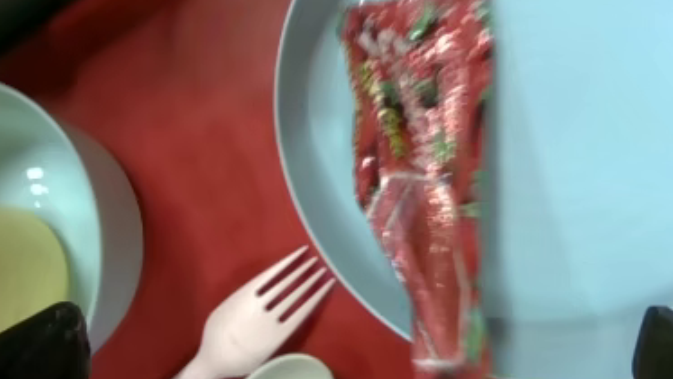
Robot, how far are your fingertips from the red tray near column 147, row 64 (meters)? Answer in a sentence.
The Euclidean distance from the gripper fingertips to the red tray is 0.175 m.

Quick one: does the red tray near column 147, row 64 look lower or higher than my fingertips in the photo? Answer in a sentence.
The red tray near column 147, row 64 is higher in the photo.

